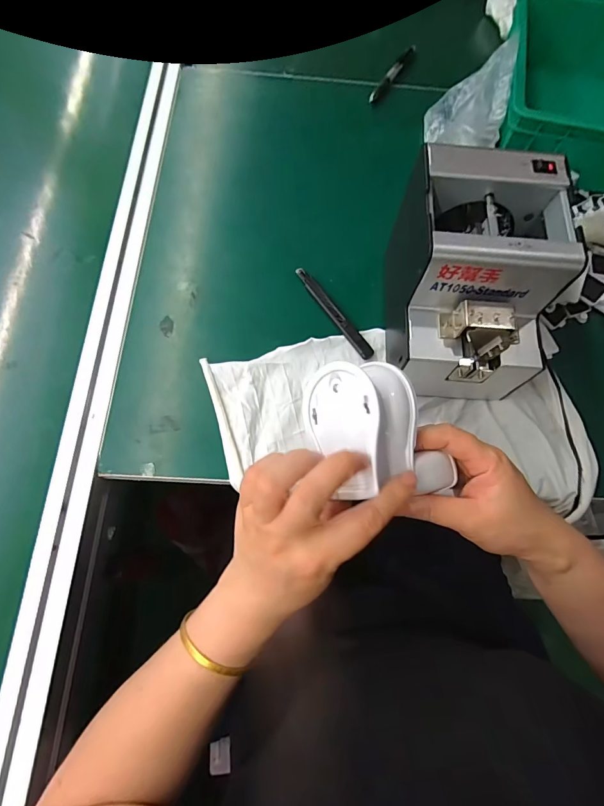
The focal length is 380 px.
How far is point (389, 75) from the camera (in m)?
0.558
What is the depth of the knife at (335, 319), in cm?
43.9
